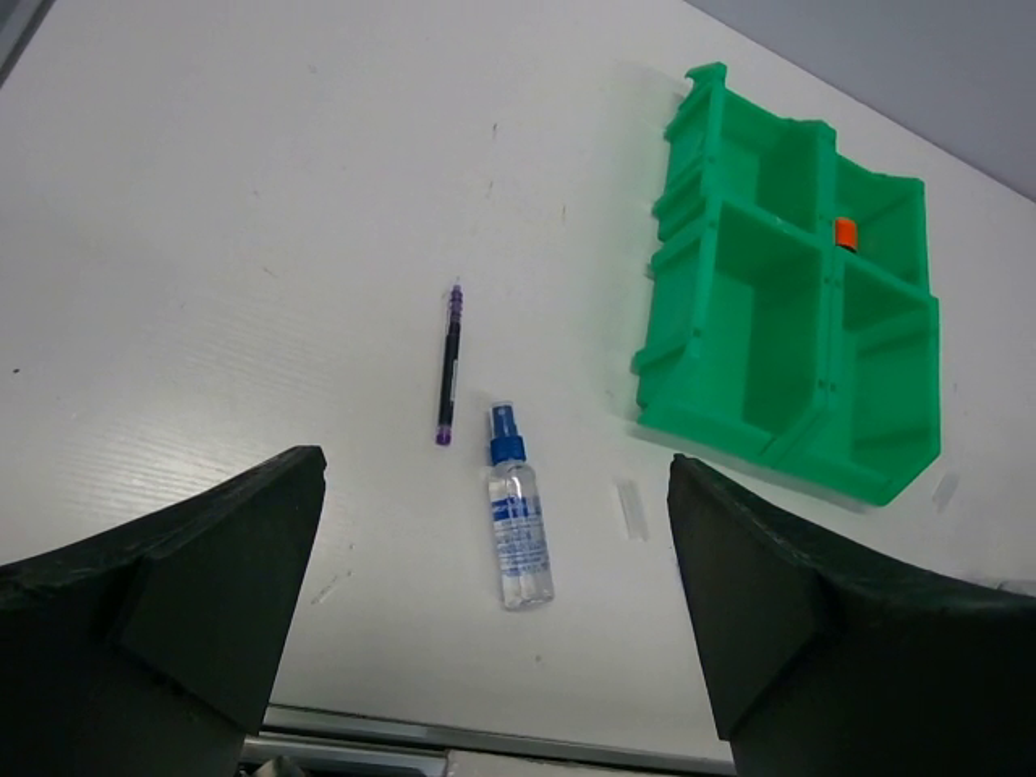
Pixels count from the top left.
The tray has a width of 25 cm.
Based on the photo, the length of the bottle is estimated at 13 cm.
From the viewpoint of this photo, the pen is 43 cm away.
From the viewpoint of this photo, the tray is 53 cm away.
